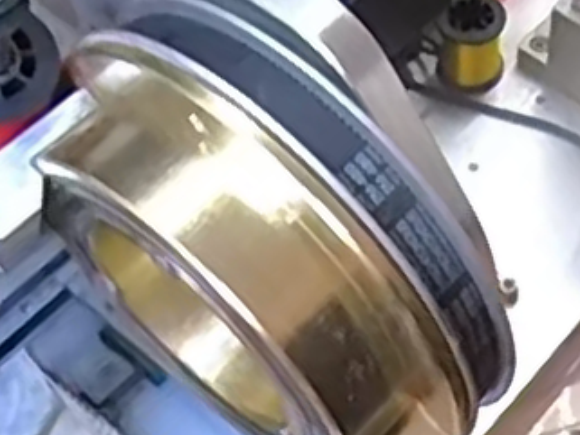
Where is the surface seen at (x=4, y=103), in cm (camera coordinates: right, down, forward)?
(-5.8, -2.4, 24.2)

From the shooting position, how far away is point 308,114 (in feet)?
0.684

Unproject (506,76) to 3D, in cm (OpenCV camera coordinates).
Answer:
(8.9, -5.8, 44.3)

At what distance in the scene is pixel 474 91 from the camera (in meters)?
0.441

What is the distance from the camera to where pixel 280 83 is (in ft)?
0.695

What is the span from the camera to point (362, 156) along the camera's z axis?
208 mm

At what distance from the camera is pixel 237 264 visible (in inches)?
8.20

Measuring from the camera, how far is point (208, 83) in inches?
8.23

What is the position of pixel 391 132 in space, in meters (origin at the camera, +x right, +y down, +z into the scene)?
(0.020, -0.017, 0.215)

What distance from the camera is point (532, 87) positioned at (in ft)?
1.437

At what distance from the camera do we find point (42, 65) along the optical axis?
24.4cm

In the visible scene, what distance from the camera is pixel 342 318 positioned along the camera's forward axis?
21.4cm
